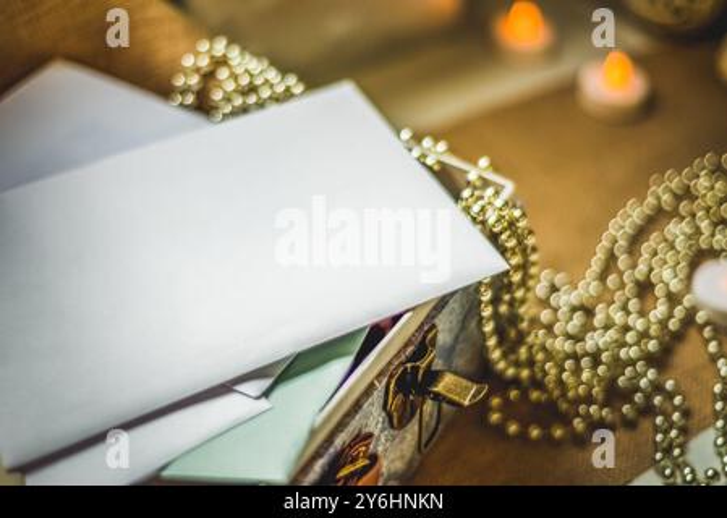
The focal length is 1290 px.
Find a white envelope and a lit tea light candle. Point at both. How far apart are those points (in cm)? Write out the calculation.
White envelope: at (148, 442), depth ≈ 47.8 cm
Lit tea light candle: at (614, 88), depth ≈ 72.0 cm
Offset in the image plane ≈ 27.5 cm
Depth offset = 72.0 - 47.8 = 24.2 cm
Distance = √(offset in the image plane² + depth offset²) = √(27.5² + 24.2²) = 36.6 cm
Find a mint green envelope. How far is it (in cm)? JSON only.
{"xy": [276, 424], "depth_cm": 48.5}
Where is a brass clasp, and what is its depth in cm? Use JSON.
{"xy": [426, 389], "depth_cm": 52.9}
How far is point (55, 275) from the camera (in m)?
0.518
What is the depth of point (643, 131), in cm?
71.3
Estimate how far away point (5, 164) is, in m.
0.575
